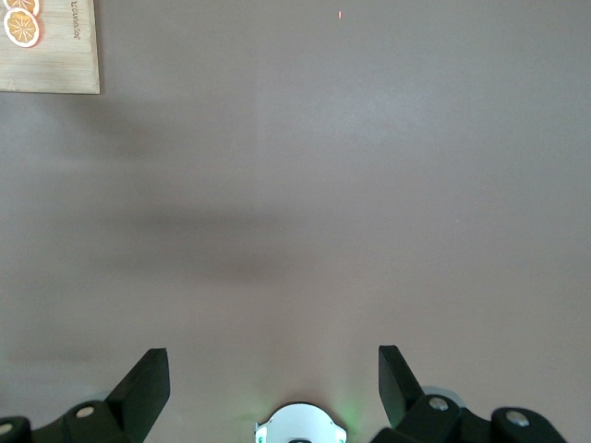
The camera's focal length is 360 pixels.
Question: From the camera's point of view, is pixel x=504, y=374 or pixel x=523, y=75 farther away?
Answer: pixel x=504, y=374

Question: Let me check the distance from pixel x=424, y=304 to pixel x=523, y=75. Measure in centimetres.
Answer: 44.1 centimetres

Question: Would you say pixel x=424, y=304 lies more than 90 centimetres from where the camera is?
Answer: no

Question: Please give distance of pixel x=235, y=186 from pixel x=504, y=374. Measure in centimetres.
Answer: 64.9 centimetres

Question: If I'm looking through this camera, how far away is pixel x=364, y=411, in centimetres?
Answer: 73.7 centimetres

Question: What distance is pixel x=235, y=186 from the camera at, in centimetres?
Answer: 65.3 centimetres

Question: Estimate the distance from the camera to pixel x=7, y=266. Measure in centimetres.
Answer: 69.2 centimetres

